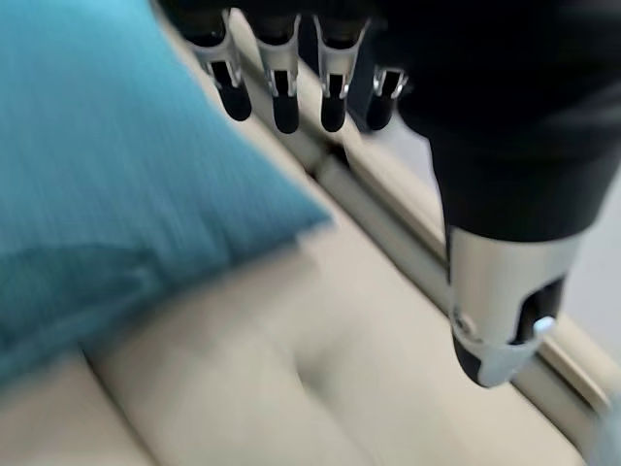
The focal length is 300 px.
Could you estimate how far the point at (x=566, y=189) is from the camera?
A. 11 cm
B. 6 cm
B
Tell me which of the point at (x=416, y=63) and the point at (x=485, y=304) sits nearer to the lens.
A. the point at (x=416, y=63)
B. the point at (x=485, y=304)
A
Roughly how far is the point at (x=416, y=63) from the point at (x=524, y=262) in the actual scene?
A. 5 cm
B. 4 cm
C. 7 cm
A
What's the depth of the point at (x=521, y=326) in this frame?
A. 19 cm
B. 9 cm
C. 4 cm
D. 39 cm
B
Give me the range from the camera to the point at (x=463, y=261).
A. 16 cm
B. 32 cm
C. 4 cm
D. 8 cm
D
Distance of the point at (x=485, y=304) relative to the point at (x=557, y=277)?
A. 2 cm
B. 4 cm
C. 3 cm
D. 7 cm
A
